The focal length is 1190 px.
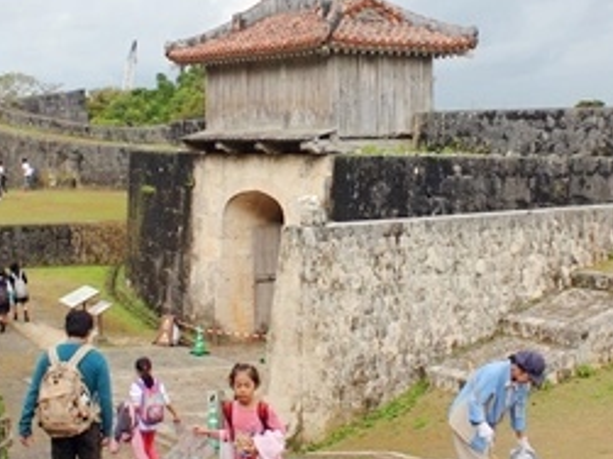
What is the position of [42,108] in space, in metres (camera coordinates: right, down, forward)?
(-13.25, -6.07, 59.28)

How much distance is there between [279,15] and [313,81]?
9.87 feet

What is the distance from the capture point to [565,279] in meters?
16.8

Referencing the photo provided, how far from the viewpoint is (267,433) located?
724 cm

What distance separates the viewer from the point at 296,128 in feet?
74.1

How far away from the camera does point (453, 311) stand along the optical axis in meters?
15.8

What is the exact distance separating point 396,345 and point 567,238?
3296mm

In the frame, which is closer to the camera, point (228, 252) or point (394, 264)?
point (394, 264)

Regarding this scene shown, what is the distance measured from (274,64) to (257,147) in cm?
277

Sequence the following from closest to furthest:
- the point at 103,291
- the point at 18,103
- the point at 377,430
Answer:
the point at 377,430, the point at 103,291, the point at 18,103

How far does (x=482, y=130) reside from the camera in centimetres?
2222

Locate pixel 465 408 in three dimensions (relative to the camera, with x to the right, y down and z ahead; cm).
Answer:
(112, 126, 852)

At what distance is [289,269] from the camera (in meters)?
14.7

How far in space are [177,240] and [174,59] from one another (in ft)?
14.1

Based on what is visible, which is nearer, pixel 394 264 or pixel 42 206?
pixel 394 264

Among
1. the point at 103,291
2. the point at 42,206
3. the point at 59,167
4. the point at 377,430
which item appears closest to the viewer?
the point at 377,430

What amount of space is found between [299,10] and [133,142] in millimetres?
20734

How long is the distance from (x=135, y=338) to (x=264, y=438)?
16911 millimetres

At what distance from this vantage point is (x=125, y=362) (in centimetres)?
2064

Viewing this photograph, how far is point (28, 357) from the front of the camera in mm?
20553

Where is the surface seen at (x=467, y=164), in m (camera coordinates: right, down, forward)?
(2.56, -1.03, 18.93)

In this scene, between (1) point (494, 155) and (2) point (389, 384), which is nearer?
(2) point (389, 384)

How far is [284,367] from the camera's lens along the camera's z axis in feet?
48.6
